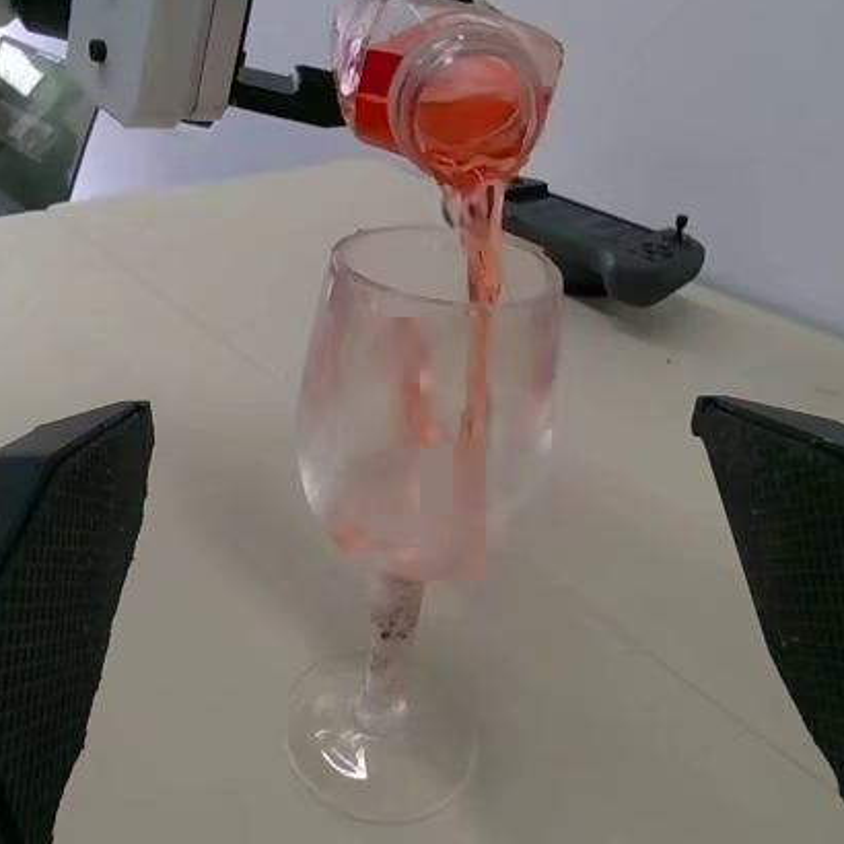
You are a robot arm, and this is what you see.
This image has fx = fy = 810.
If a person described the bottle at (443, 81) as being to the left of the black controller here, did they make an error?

no

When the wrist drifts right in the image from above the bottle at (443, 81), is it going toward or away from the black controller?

toward

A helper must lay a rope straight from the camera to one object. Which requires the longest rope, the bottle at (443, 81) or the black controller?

the black controller

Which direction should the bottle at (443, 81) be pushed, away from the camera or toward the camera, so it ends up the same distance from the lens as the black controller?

away from the camera

